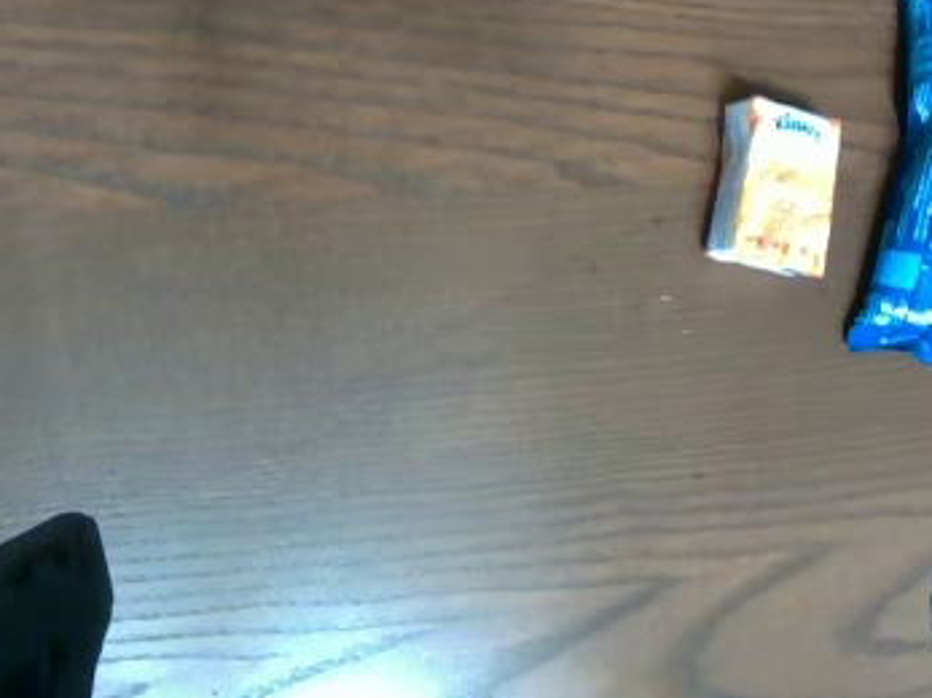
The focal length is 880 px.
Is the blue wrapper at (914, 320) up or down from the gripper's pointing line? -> down
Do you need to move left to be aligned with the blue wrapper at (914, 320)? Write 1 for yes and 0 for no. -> 0
